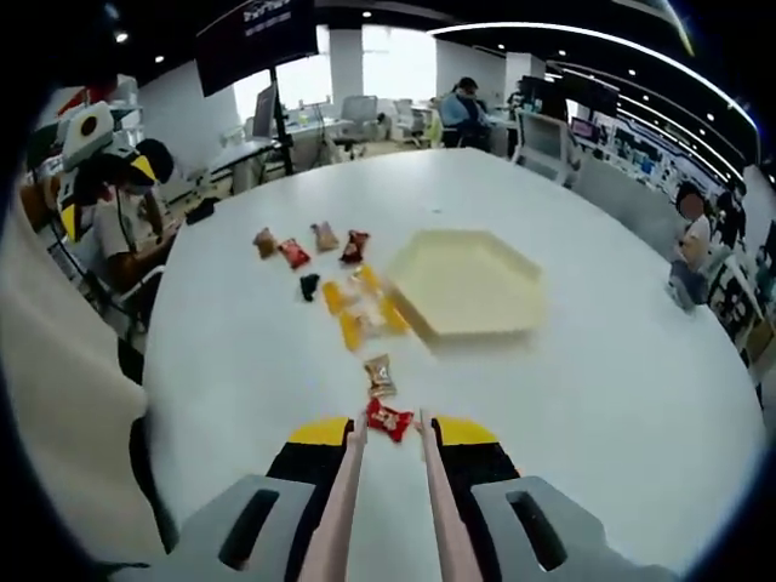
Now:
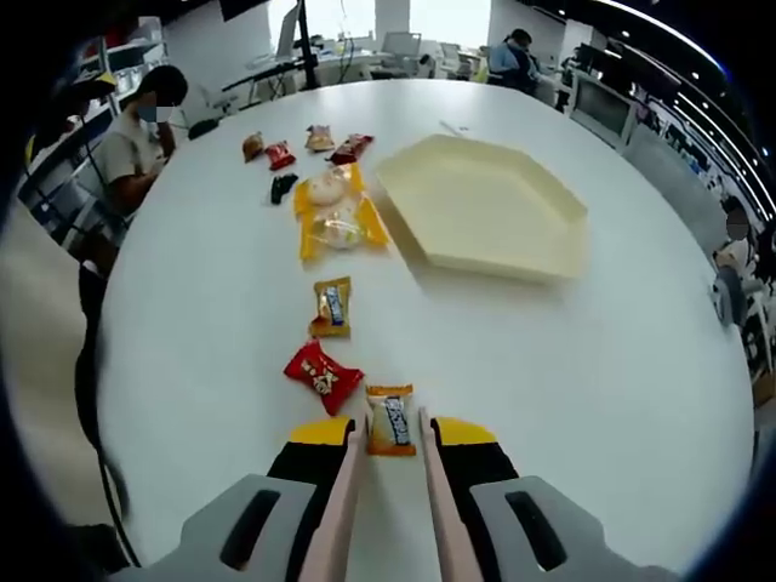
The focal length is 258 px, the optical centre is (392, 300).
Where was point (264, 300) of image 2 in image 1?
[327, 378]
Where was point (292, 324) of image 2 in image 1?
[354, 392]
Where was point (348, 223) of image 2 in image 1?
[376, 316]
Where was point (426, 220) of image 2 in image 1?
[427, 305]
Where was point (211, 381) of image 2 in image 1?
hidden
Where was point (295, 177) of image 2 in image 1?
[317, 277]
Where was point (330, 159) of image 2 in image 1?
[342, 259]
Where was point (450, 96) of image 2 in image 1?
[419, 173]
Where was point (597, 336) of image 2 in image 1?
[559, 359]
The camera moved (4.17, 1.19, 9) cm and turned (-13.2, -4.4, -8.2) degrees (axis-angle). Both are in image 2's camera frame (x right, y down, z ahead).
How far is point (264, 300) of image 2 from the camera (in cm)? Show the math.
Same point in image 1: (327, 378)
Lens distortion: too large to triangulate
Estimated depth: about 17.6 cm
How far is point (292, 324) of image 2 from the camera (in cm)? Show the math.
Same point in image 1: (354, 392)
Lens distortion: small
Without the rotation = (354, 392) rotated by (13.2, 4.4, 8.2) degrees = (368, 324)
Disparity in x = 368 - 292 = 76 px
Pixels from centre = 368 - 392 = -24 px
Depth = (focal length * move right - pixels from centre * move ahead) / disparity = (258 * 4.17 - (-24) * 9) / 76 = (1075.86 - (-216)) / 76 = 1291.86 / 76 = 17.0 cm
